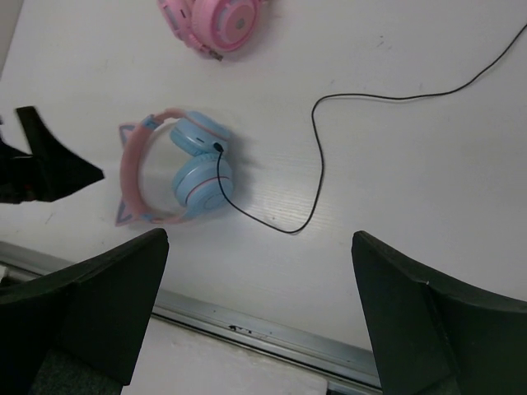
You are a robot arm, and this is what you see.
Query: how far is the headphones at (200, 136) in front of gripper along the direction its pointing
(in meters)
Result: Around 0.253 meters forward.
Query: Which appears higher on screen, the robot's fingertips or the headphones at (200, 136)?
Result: The headphones at (200, 136) is higher in the picture.
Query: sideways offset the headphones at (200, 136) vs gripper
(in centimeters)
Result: Estimate: 8.9 centimeters to the left.
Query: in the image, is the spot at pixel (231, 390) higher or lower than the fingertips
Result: The spot at pixel (231, 390) is lower in the image.
